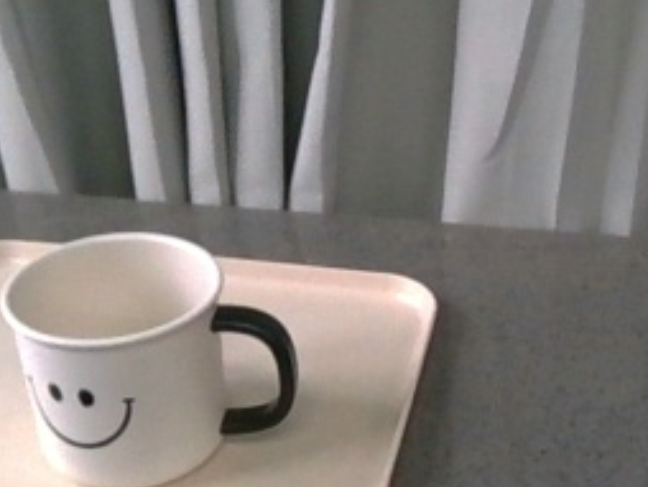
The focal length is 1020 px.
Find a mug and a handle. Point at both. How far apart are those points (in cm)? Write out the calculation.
Mug: pixel (118, 401), depth ≈ 42.5 cm
Handle: pixel (243, 319), depth ≈ 44.3 cm
Offset across the image ≈ 6.1 cm
Depth offset = 44.3 - 42.5 = 1.8 cm
Distance = √(offset across the image² + depth offset²) = √(6.1² + 1.8²) = 6.4 cm
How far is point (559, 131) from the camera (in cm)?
62.7
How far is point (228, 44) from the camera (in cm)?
65.5
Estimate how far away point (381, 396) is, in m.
0.520
